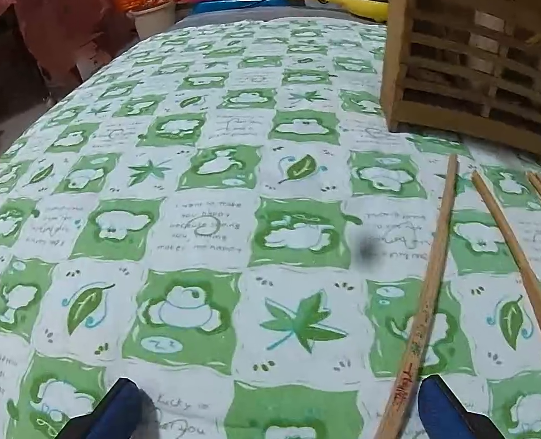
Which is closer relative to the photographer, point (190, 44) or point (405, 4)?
point (405, 4)

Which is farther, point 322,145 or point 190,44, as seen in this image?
point 190,44

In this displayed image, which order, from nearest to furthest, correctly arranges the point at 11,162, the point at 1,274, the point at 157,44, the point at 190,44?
the point at 1,274 < the point at 11,162 < the point at 190,44 < the point at 157,44

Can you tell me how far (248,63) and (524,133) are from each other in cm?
26.1

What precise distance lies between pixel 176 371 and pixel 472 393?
0.110 meters

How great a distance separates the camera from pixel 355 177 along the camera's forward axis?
0.608 ft

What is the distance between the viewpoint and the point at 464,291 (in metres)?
0.131

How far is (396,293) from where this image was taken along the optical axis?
5.17 inches

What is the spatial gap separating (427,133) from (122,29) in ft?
7.253

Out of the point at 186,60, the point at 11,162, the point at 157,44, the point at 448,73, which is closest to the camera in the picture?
the point at 448,73

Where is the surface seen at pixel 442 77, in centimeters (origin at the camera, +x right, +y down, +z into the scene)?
(11.3, -10.2, 19.9)

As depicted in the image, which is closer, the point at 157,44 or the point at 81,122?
the point at 81,122

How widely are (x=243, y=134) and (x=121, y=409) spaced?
17.8cm

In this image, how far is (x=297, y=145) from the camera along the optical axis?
0.685 ft

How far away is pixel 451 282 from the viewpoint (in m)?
0.135

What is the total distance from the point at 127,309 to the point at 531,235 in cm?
21.2

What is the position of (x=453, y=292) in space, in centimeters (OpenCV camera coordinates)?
(7.9, 2.9, 13.1)

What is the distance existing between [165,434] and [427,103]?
0.240 m

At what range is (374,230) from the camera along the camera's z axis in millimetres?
156

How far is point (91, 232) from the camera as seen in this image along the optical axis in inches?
6.45

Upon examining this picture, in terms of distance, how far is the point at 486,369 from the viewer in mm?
105

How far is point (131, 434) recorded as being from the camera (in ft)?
0.288

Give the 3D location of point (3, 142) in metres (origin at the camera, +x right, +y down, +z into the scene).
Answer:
(-1.412, -0.496, 1.394)
